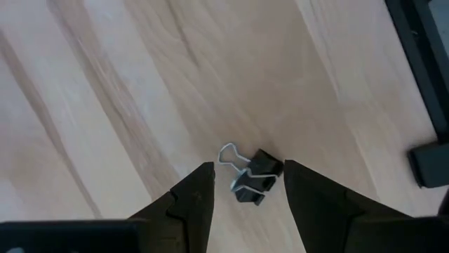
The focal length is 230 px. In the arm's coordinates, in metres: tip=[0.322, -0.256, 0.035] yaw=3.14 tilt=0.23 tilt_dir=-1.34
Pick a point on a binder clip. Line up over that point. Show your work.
Binder clip: pixel (255, 180)
Where the gripper would land: (245, 151)
Gap right in the image ≈ 0.006 m
Gap up in the image ≈ -0.017 m
Image right, in the arm's axes = (cos(yaw), sin(yaw)) = (cos(3.14), sin(3.14)) = (-1.000, 0.002)
Image up, in the arm's axes = (-sin(yaw), cos(yaw)) = (-0.002, -1.000)
Move = gap right × image right + gap up × image up = 0.006 × (-1.000, 0.002) + (-0.017) × (-0.002, -1.000) = (-0.006, 0.017) m
Goal = tip + move = (0.322, -0.256) + (-0.006, 0.017) = (0.316, -0.239) m
Length of the move = √((-0.006)² + 0.017²) = 0.018 m
Lined up before moving (within 0.02 m)? 0.018 < 0.02, so yes
